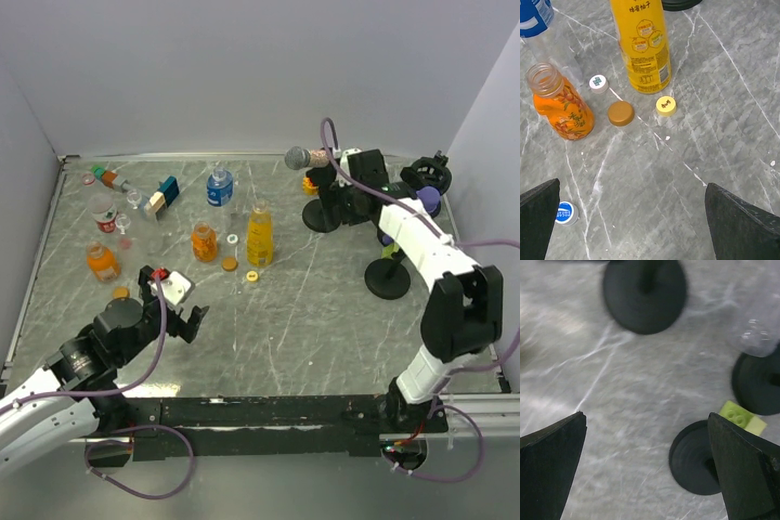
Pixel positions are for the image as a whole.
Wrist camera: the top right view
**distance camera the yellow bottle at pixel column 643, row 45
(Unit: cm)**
31.7 cm.

